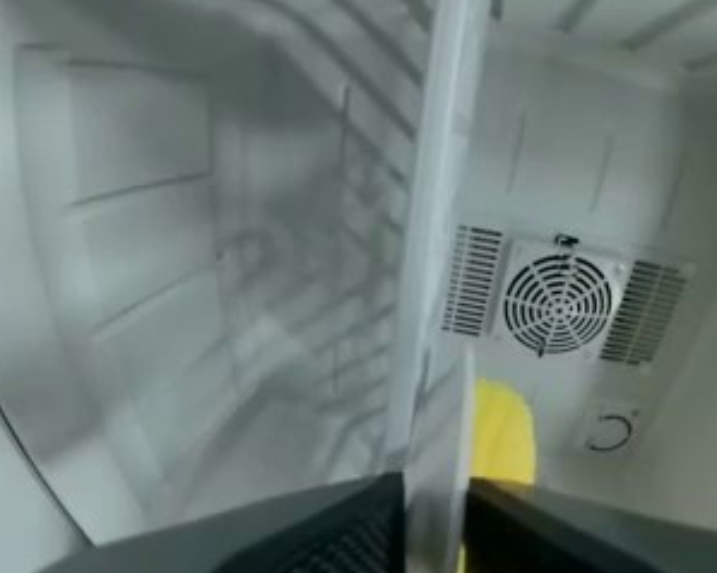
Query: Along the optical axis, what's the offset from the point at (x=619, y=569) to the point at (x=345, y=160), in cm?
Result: about 21.5 cm
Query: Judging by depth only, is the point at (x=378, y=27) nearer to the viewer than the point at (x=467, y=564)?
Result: no
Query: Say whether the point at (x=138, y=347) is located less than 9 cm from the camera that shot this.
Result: no
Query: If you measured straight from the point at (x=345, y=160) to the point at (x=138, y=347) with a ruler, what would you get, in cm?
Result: about 18.0 cm
